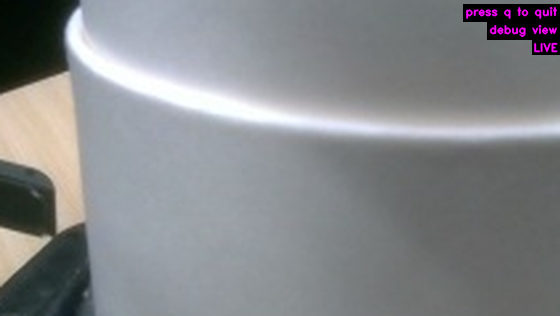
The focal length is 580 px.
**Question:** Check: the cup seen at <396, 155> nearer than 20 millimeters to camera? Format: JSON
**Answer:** {"result": false}

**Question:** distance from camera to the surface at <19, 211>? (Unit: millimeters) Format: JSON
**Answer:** {"result_mm": 205}

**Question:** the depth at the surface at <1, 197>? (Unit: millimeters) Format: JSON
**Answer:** {"result_mm": 202}

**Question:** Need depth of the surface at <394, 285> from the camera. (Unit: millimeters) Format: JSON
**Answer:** {"result_mm": 44}

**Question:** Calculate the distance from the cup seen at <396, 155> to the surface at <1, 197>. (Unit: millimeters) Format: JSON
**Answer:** {"result_mm": 194}

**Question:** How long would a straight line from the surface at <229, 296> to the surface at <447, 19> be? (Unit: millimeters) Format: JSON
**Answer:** {"result_mm": 27}

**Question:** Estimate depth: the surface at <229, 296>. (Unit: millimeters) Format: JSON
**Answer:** {"result_mm": 48}

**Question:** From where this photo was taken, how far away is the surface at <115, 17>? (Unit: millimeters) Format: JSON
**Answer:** {"result_mm": 48}

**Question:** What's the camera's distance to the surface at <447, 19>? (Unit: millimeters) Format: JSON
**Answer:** {"result_mm": 38}

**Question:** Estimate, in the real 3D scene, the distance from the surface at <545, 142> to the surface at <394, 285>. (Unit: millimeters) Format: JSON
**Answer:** {"result_mm": 15}

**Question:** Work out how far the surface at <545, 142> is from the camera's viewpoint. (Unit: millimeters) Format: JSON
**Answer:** {"result_mm": 40}

